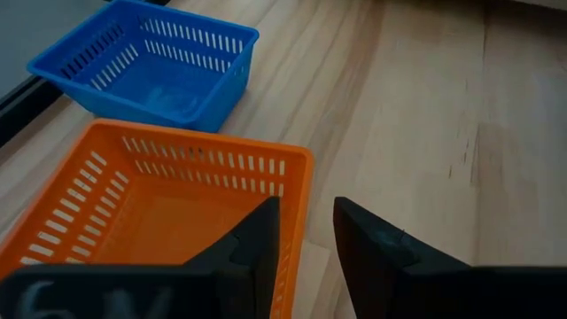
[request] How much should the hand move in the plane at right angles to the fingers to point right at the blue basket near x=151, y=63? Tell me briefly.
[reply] Correction is 15.4 centimetres to the left and 5.1 centimetres up.
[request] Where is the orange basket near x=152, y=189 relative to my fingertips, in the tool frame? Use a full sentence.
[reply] Go 11.5 centimetres to the left, 4.2 centimetres down and 10.8 centimetres forward.
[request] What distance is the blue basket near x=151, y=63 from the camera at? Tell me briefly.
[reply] Depth: 30.3 centimetres.
